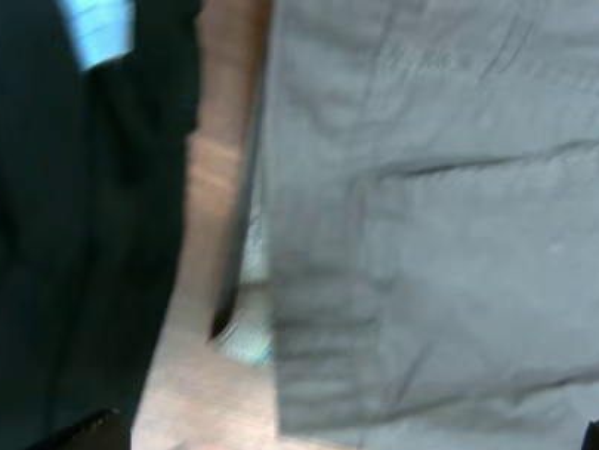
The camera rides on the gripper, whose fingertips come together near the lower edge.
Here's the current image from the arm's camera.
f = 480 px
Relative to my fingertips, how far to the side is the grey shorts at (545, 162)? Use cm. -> Just about 10.3 cm right.
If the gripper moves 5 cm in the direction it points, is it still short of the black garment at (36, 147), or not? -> Yes
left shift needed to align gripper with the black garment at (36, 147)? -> Yes
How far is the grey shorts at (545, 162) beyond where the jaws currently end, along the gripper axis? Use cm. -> Roughly 19.2 cm.
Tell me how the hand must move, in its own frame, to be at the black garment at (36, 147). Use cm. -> Go 12.7 cm left, 3.2 cm up and 12.0 cm forward.
